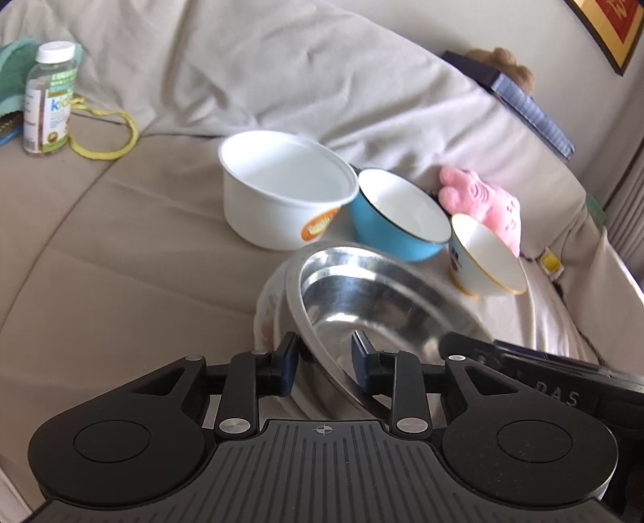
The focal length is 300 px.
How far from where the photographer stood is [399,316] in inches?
9.01

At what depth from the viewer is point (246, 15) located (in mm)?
351

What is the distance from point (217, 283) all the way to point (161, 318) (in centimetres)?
6.1

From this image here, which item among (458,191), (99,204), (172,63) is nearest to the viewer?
(99,204)

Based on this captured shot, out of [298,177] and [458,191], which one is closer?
[298,177]

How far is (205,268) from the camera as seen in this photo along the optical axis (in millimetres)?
265

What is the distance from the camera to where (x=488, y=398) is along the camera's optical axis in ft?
0.214

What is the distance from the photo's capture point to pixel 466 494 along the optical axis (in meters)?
0.038

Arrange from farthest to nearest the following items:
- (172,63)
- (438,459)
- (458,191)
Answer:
1. (458,191)
2. (172,63)
3. (438,459)

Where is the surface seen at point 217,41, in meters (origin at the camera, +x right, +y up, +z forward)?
(-0.175, 0.374, 0.374)

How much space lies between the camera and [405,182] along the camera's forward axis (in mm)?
405

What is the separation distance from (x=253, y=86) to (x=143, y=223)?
12.42 inches

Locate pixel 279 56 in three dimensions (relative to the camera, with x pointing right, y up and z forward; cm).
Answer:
(-7.1, 34.5, 40.7)

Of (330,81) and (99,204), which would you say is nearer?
(99,204)

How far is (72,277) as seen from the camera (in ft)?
0.676

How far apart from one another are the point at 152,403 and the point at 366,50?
1.785ft

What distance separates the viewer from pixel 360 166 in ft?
1.748

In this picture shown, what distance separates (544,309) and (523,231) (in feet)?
0.855

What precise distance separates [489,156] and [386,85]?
0.940 feet

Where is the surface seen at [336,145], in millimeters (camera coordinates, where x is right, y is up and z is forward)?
(24, 216, 510)

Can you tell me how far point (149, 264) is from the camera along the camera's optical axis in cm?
24.5

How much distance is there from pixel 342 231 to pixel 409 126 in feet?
0.923

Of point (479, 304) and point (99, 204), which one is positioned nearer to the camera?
point (99, 204)
